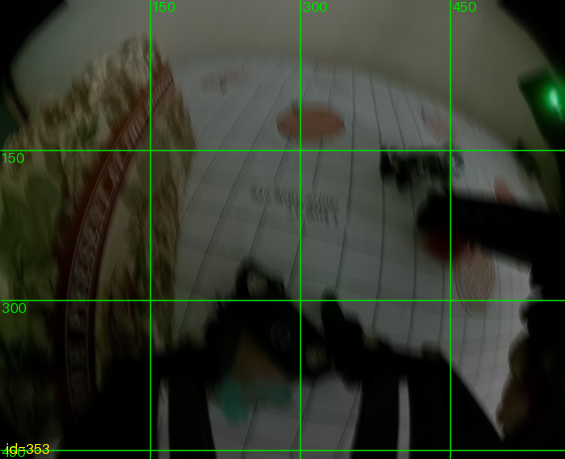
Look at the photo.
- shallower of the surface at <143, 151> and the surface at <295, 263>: surface at <143, 151>
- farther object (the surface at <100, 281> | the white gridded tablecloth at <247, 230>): white gridded tablecloth at <247, 230>
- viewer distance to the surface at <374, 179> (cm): 17
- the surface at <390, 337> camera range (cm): 12
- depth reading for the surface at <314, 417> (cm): 10
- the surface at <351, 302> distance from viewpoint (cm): 13
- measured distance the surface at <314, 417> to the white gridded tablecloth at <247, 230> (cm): 14
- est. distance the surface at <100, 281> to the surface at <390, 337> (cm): 16
